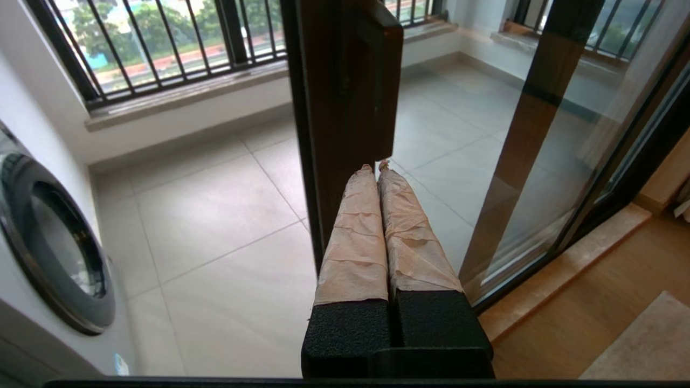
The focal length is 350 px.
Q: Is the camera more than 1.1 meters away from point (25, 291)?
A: nope
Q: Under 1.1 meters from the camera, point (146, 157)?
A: nope
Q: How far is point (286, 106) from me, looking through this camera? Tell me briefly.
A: Close to 2.31 meters.
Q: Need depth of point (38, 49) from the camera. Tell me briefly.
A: Close to 1.53 meters.
